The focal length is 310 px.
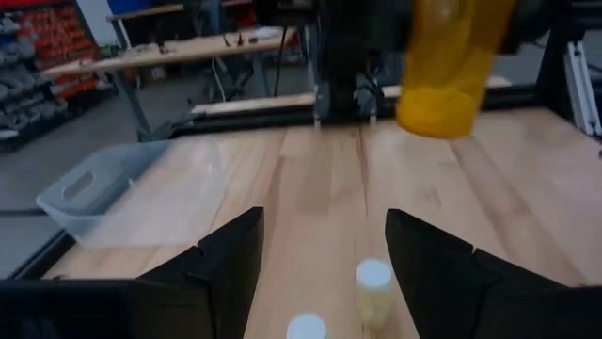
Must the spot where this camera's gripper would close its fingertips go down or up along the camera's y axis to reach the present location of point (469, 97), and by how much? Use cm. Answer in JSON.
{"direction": "up", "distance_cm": 4.1}

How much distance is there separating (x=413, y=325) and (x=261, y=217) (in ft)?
0.737

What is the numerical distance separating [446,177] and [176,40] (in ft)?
10.028

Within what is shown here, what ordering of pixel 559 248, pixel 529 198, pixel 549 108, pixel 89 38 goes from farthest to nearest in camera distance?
1. pixel 89 38
2. pixel 549 108
3. pixel 529 198
4. pixel 559 248

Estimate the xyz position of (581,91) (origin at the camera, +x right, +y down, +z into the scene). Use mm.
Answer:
(440, -127, 475)

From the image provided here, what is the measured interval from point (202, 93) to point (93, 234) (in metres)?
3.898

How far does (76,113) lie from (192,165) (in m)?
4.615

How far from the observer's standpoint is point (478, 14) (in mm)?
84

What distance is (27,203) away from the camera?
2295mm

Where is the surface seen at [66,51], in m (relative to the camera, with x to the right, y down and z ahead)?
(-3.090, -1.582, 3.930)

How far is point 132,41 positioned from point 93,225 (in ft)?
12.682

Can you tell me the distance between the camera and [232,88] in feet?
11.977

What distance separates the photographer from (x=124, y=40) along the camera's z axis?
11.696 ft

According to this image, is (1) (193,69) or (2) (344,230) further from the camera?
(1) (193,69)

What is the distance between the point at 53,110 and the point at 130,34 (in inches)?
57.18

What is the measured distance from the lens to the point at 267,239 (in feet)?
1.204

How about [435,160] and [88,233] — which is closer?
[88,233]

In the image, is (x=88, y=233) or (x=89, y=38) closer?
(x=88, y=233)

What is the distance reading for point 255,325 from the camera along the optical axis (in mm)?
279

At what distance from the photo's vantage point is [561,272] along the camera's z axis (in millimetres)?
277

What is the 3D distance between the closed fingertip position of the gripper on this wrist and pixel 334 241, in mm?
248

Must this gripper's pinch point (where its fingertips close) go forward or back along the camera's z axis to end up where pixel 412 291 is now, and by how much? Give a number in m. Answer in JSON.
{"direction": "back", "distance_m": 0.023}

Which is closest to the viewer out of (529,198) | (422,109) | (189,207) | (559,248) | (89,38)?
(422,109)

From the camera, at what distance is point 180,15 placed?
9.981 ft

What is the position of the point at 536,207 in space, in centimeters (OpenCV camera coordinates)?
(27.1, 4.1, 34.8)

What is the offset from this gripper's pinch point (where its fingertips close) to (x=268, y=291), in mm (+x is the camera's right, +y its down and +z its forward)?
(-45, 101, 198)

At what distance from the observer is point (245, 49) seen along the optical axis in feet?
6.584
